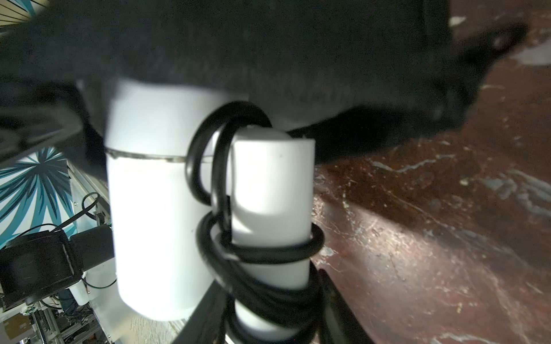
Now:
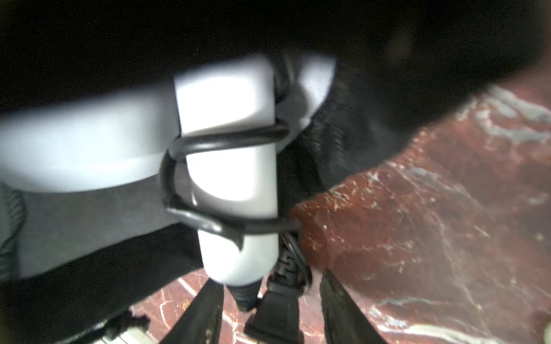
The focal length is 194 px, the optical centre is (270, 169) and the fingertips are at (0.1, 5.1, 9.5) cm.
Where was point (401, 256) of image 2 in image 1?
[458, 299]
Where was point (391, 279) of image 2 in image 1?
[451, 316]
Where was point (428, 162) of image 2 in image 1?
[476, 226]
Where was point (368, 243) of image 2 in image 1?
[427, 284]
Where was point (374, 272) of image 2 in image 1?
[433, 308]
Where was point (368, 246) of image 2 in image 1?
[427, 286]
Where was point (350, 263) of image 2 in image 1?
[410, 298]
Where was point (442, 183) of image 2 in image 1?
[491, 245]
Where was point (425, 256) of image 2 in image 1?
[480, 301]
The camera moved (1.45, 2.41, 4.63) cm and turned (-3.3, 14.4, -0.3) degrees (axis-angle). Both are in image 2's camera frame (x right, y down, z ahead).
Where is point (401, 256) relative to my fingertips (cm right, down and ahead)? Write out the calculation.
Match in image 1: (458, 299)
Lens distortion: small
Corrected for the turn = (458, 299) rotated by (3.3, -14.4, 0.3) degrees = (376, 264)
Disparity in x = 376 − 401 = -25 px
Pixels from centre = 376 − 270 = 106 px
Depth = (focal length × move right − pixels from centre × move ahead) / disparity = (194 × 1.45 − 106 × 4.63) / (-25) = (281.3 − 490.78) / (-25) = -209.48 / (-25) = 8.4 cm
Right of the camera ≈ 5.7 cm
Down from the camera ≈ 3.6 cm
From the fingertips = (right, down, depth) − fingertips = (5.7, 3.6, 8.4) − (0.1, 5.1, 9.5) = (5.6, -1.5, -1.1) cm
Would the fingertips close on that exact spot? no
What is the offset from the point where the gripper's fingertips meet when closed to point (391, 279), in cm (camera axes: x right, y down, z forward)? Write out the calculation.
Match in image 1: (451, 316)
Lens distortion: small
Corrected for the turn = (451, 316) rotated by (3.3, -14.4, 0.3) degrees = (371, 278)
Disparity in x = 371 − 391 = -20 px
Pixels from centre = 371 − 270 = 101 px
Depth = (focal length × move right − pixels from centre × move ahead) / disparity = (194 × 1.45 − 101 × 4.63) / (-20) = (281.3 − 467.63) / (-20) = -186.33 / (-20) = 9.3 cm
Right of the camera ≈ 5.9 cm
Down from the camera ≈ 5.0 cm
From the fingertips = (right, down, depth) − fingertips = (5.9, 5.0, 9.3) − (0.1, 5.1, 9.5) = (5.8, -0.1, -0.2) cm
Would the fingertips close on that exact spot? no
